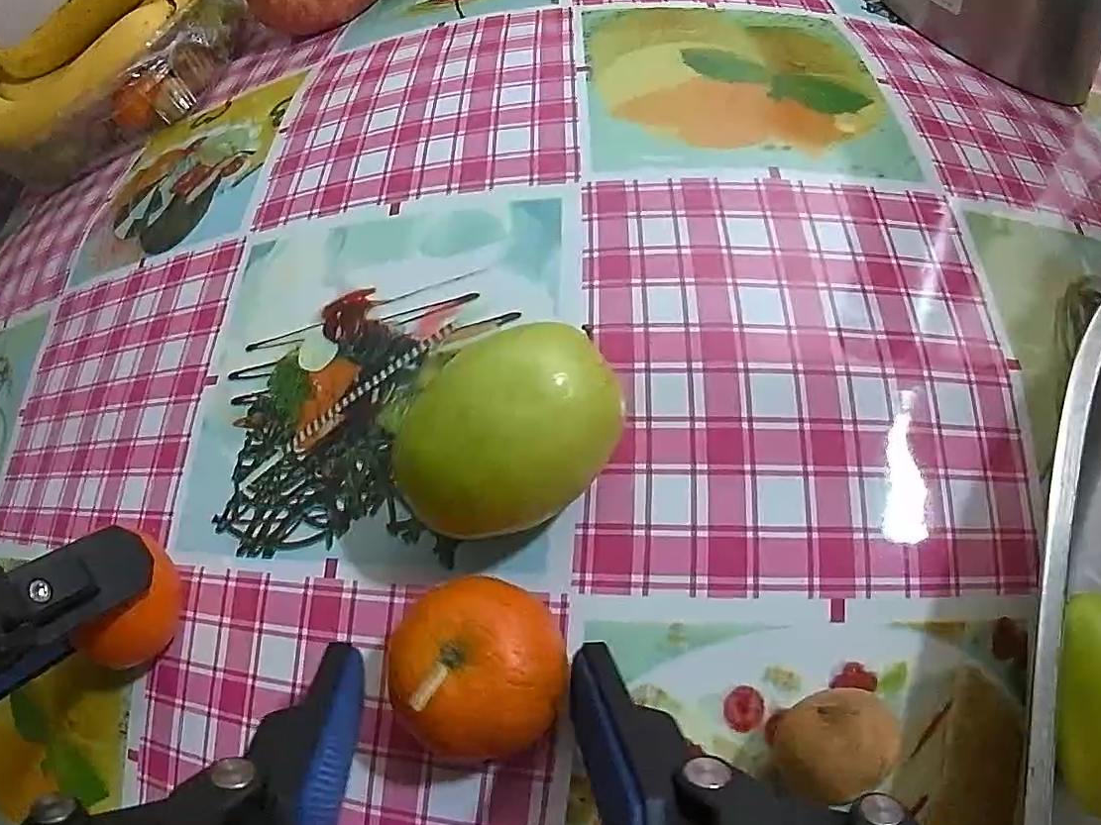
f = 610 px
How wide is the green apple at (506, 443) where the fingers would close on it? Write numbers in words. Fifty millimetres.
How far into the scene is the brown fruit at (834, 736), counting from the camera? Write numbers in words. Ninety-two millimetres.
